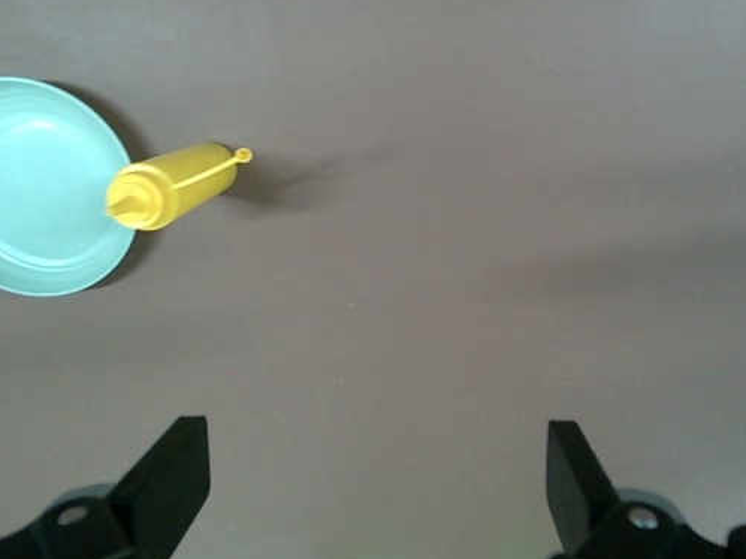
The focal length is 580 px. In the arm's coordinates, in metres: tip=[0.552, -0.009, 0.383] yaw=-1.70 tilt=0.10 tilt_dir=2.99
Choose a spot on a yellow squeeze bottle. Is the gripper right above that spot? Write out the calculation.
Yellow squeeze bottle: at (159, 189)
Spot straight below the gripper: (405, 196)
Offset right in the image ≈ -0.162 m
Offset up in the image ≈ 0.033 m
Image right, in the arm's axes = (cos(yaw), sin(yaw)) = (cos(-1.70), sin(-1.70)) = (-0.129, -0.992)
Image up, in the arm's axes = (-sin(yaw), cos(yaw)) = (0.992, -0.129)
Move = offset right × image right + offset up × image up = -0.162 × (-0.129, -0.992) + 0.033 × (0.992, -0.129) = (0.054, 0.156) m
Target = tip + move = (0.552, -0.009) + (0.054, 0.156) = (0.606, 0.147) m
Length of the move = √(0.054² + 0.156²) = 0.165 m
Lined up (within 0.02 m)? 0.165 ≥ 0.02, so no
